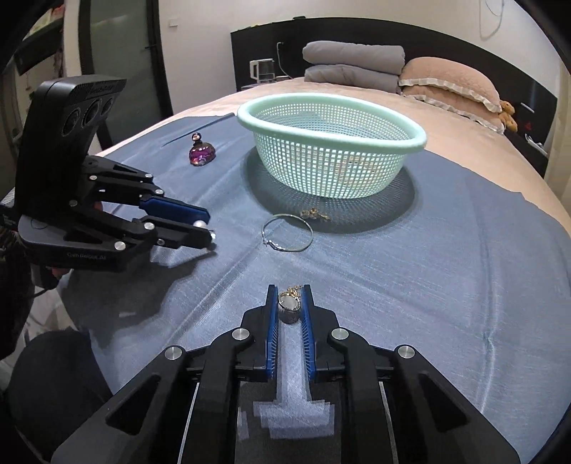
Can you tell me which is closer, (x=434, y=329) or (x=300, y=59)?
(x=434, y=329)

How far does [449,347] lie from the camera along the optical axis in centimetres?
10.1

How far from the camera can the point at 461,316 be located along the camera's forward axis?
0.375ft

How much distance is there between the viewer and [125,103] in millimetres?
1070

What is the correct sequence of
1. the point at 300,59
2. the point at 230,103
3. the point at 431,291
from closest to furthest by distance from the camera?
the point at 431,291 → the point at 230,103 → the point at 300,59

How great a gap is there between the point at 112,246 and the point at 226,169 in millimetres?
197

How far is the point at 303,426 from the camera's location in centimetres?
8.5

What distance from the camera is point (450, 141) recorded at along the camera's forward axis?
364 mm

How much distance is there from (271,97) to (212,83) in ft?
6.631

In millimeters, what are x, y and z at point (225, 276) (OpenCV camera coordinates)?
(-44, 28, 154)

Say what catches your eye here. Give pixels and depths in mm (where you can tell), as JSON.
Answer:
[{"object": "silver oval pendant", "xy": [290, 304], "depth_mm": 120}, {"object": "thin hoop earring", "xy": [308, 230]}, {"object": "blue cloth", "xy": [428, 250], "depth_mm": 161}, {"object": "pearl earring", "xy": [200, 224]}, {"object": "mint green basket", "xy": [421, 137], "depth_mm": 162}, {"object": "purple glass bottle", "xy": [202, 154]}]

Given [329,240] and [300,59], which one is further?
[300,59]

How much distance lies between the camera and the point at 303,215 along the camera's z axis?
19.9 cm

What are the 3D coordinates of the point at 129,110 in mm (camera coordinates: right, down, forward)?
(-1182, -964, 1130)

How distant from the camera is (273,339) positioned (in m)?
0.078

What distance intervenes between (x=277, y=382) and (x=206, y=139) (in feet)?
1.333

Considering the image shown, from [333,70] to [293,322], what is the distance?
1.390 meters

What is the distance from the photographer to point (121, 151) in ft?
1.355
